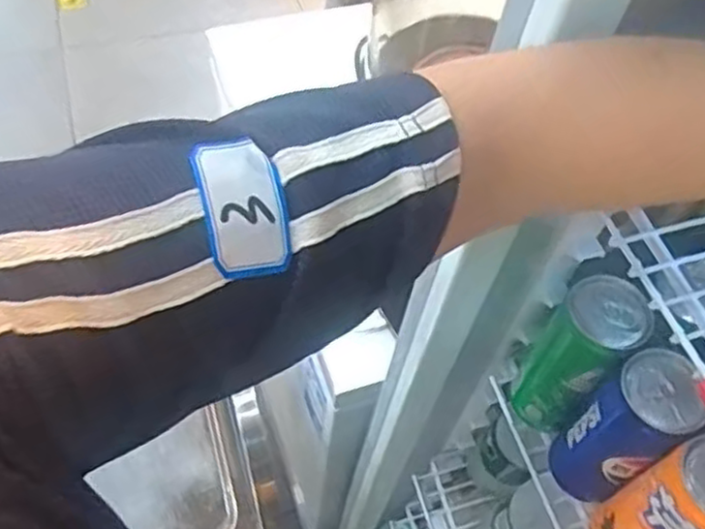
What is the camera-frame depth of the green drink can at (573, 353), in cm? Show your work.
Edge pixels: (635, 287), (514, 411)
Actual span parallel to the image plane ≈ 12.3 cm
Span in pixels = √((635 − 514)² + (411 − 287)²) = 173 px
Focal length ≈ 720 px
Depth = focal length × actual span / span in pixels = 720 × 12.3 / 173 = 51.2 cm
